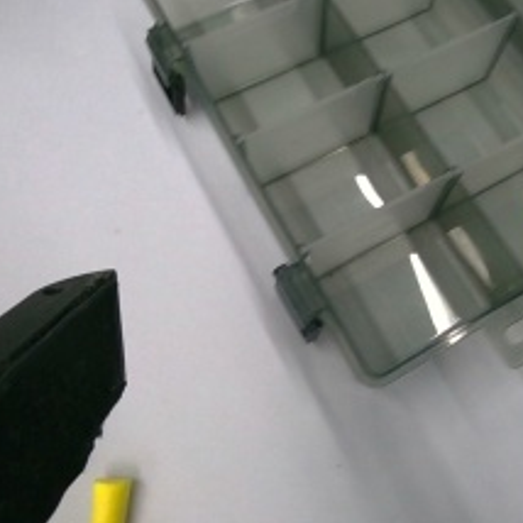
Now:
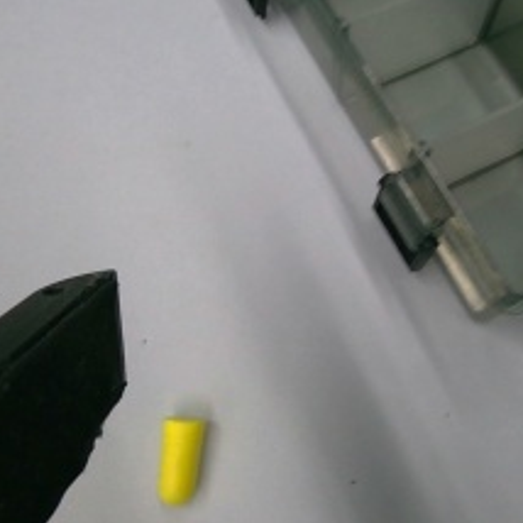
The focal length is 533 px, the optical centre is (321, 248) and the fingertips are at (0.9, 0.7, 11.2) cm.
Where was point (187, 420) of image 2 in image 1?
[115, 480]
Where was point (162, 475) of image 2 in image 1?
out of view
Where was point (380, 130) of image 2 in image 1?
[274, 225]
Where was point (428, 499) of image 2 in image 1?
out of view
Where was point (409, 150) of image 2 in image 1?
[296, 246]
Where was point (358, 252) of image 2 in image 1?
[264, 325]
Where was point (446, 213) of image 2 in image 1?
[322, 303]
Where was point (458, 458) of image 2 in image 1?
[348, 503]
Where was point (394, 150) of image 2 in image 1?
[285, 244]
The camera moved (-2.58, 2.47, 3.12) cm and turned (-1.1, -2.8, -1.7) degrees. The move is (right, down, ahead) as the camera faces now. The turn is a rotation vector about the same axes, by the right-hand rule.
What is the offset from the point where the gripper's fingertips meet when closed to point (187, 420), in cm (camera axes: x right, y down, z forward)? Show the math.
Match in image 1: (115, 480)
Lens distortion: small
With the camera's turn undone = (115, 480) rotated by (1.1, 2.8, 1.7) degrees = (139, 458)
Shift in x = 139 - 187 = -48 px
Pixels from centre = 139 - 321 = -182 px
Depth = (focal length · move right - pixels from centre · move ahead) / shift = (533 · (-2.58) - (-182) · 3.12) / (-48) = (-1375.14 - (-567.84)) / (-48) = -807.3 / (-48) = 16.8 cm
Right of the camera = (x - centre x) · depth / focal length = (187 - 321) · 16.8 / 533 = -4.2 cm
Down from the camera = (y - centre y) · depth / focal length = (420 - 248) · 16.8 / 533 = 5.4 cm
Offset = (right, down, depth) - fingertips = (-4.2, 5.4, 16.8) - (0.9, 0.7, 11.2) = (-5.1, 4.7, 5.6) cm
Is that point where the fingertips would close? no
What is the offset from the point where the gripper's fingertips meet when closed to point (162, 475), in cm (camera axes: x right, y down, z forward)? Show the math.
Match in image 1: out of view, so can't triangulate
Estimated depth ≈ 15.5 cm
Right of the camera = (x - centre x) · depth / focal length = (162 - 321) · 15.5 / 533 = -4.6 cm
Down from the camera = (y - centre y) · depth / focal length = (475 - 248) · 15.5 / 533 = 6.6 cm
Offset = (right, down, depth) - fingertips = (-4.6, 6.6, 15.5) - (0.9, 0.7, 11.2) = (-5.5, 5.9, 4.3) cm
Is that point where the fingertips would close? no
